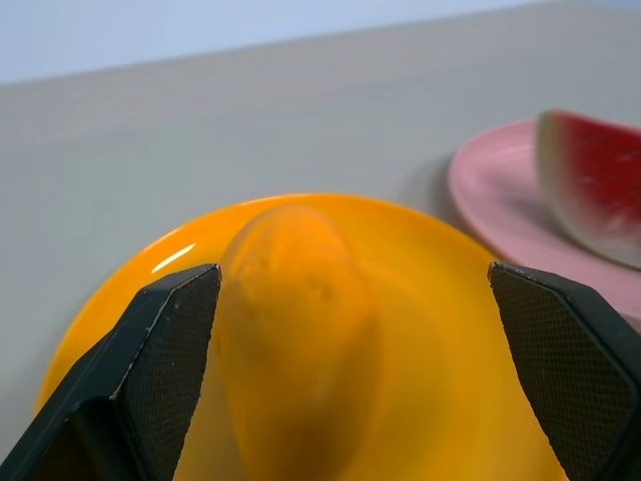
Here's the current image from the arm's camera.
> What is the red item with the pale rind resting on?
A pink plate
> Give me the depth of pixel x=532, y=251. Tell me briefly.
Seen from the camera, pixel x=532, y=251 lies at a depth of 21.6 cm.
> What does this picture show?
A gripper is poised over a rounded orange object on an orange plate, with a watermelon wedge on a pink plate nearby.
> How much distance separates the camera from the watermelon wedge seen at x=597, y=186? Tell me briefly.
The watermelon wedge seen at x=597, y=186 sits 20.4 cm from the camera.
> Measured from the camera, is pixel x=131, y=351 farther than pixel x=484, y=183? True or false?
False.
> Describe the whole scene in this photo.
Two dark gripper fingers with textured inner pads reach in from the left and right edges over an orange plate holding a blurry, rounded orange object. Behind it to the right, a pink plate holds what looks like a wedge of watermelon. Both plates sit on a plain grey surface, with a pale bluish area at the top.
